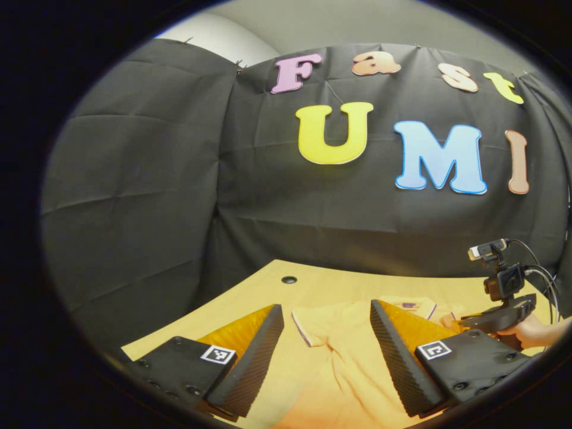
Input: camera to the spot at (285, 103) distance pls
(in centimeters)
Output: That's 88 cm.
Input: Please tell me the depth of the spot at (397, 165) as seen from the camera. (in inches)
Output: The depth is 25 in.
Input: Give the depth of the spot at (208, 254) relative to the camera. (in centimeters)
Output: Roughly 106 cm from the viewpoint.
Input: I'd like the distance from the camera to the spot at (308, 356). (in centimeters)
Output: 29 cm or so.
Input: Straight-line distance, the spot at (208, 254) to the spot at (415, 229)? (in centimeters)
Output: Around 109 cm.
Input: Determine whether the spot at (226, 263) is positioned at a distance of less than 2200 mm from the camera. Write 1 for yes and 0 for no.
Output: 1
